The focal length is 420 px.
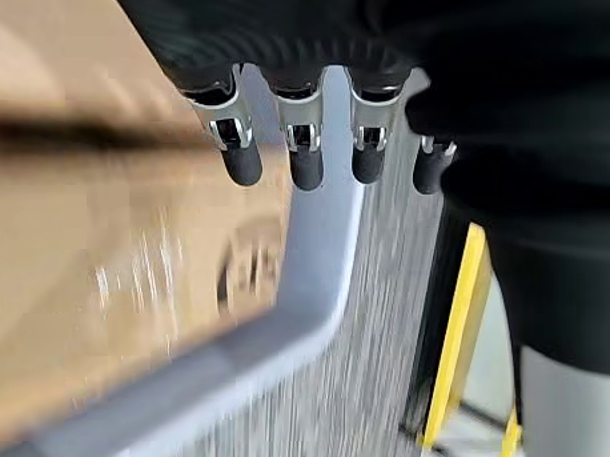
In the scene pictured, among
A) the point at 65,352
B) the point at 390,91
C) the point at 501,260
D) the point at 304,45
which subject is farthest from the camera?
the point at 65,352

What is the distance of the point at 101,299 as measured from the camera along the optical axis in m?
0.216

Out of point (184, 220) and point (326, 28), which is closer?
point (326, 28)

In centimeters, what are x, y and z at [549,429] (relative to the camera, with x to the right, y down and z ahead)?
(4.0, 3.3, 6.3)

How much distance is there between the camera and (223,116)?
0.137m

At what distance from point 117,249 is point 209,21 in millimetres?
165

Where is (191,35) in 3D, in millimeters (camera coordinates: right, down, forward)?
(-22, -37, 86)

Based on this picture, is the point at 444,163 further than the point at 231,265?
No

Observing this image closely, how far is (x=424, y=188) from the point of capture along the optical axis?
170mm

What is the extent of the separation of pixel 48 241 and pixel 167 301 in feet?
0.255

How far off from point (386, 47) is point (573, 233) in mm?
45

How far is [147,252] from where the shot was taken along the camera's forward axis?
0.780 ft

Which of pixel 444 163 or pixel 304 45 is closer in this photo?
pixel 304 45

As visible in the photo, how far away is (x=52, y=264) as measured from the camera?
194 millimetres

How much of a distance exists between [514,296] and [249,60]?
0.230 ft

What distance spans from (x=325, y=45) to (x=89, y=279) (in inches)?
6.90

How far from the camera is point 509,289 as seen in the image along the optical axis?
0.062 meters

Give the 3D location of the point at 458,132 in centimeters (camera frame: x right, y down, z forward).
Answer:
(2.2, -1.3, 5.9)

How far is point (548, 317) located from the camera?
0.057 metres

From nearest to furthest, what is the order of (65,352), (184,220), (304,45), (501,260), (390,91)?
(501,260) < (304,45) < (390,91) < (65,352) < (184,220)

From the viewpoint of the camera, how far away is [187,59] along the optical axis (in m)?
0.095

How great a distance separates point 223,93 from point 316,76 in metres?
0.027

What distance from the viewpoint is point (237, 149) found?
0.157m
